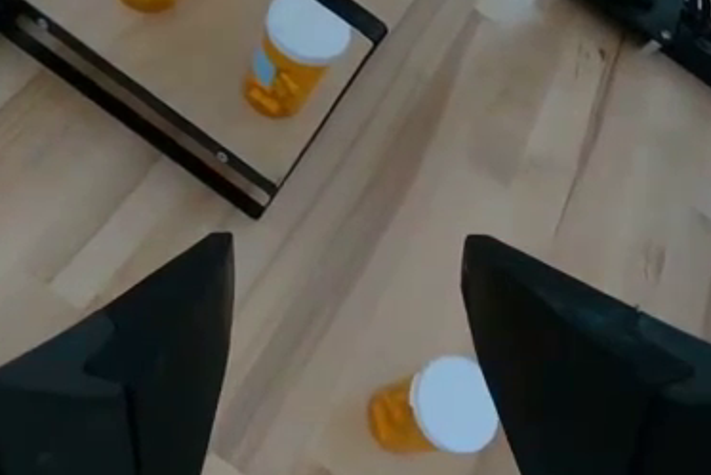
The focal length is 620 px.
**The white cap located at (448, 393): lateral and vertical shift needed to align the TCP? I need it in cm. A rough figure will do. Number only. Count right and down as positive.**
6, 15

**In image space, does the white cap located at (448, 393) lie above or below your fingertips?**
below

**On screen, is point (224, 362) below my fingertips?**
yes

